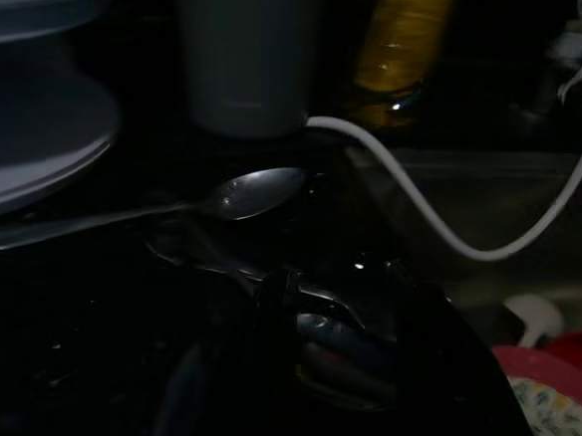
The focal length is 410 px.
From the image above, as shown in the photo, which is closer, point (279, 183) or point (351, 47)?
point (279, 183)

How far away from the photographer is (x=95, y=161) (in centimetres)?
26.8

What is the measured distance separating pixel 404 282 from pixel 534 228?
413 millimetres

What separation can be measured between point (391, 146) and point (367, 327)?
240 millimetres

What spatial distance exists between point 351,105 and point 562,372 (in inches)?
13.36

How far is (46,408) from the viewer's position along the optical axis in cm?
14.8

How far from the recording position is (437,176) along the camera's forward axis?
1.300 feet

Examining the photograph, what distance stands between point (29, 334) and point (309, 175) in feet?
0.65

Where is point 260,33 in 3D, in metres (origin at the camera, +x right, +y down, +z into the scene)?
(-0.021, -0.128, 0.279)

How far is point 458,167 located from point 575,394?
0.25 m

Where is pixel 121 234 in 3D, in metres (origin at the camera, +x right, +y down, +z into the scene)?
(-0.094, 0.009, 0.225)

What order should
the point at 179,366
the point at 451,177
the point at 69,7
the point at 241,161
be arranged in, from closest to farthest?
the point at 179,366 < the point at 69,7 < the point at 241,161 < the point at 451,177

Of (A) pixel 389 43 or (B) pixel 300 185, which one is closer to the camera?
(B) pixel 300 185

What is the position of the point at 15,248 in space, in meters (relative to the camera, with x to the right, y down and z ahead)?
(-0.141, 0.016, 0.209)

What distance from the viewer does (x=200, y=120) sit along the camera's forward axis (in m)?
0.33

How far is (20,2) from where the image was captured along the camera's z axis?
0.19 m

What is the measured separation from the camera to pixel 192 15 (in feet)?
0.92

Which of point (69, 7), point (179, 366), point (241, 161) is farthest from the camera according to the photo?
point (241, 161)

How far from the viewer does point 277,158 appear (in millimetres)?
316

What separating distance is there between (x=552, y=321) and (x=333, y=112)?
34.5 centimetres

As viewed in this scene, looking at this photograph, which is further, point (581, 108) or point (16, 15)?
point (581, 108)

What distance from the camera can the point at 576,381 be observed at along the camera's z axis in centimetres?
38.3

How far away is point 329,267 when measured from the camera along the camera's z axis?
226 millimetres
